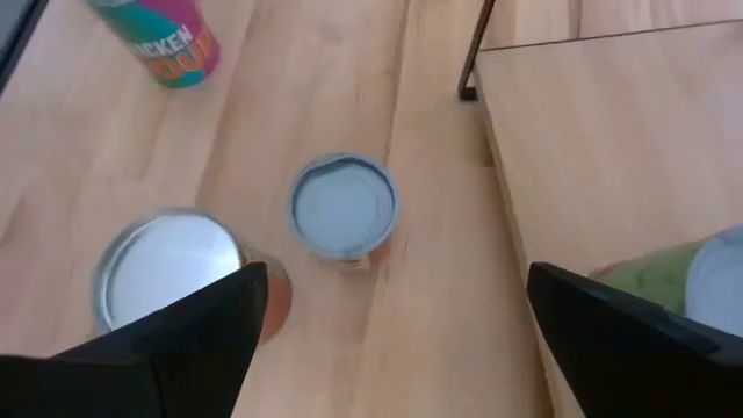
<question>Cropping slivers off the image's upper edge, which object is lost sooner, the pale-blue-topped can at (344, 209) or the silver-topped orange can at (168, 273)?</question>
<answer>the pale-blue-topped can</answer>
<question>Should I tell a person facing the camera to turn to their right from the silver-topped orange can at (168, 273) to find the pale-blue-topped can at (344, 209)?</question>
<answer>no</answer>
<question>Using pixel coordinates with the origin at the top-left corner, does the silver-topped orange can at (168, 273) have a smaller x value than the pale-blue-topped can at (344, 209)?</question>
<answer>yes</answer>
<question>When handing tools across in bottom-to-top image order, which of the pale-blue-topped can at (344, 209) or the silver-topped orange can at (168, 273) passes over first?</question>
<answer>the silver-topped orange can</answer>
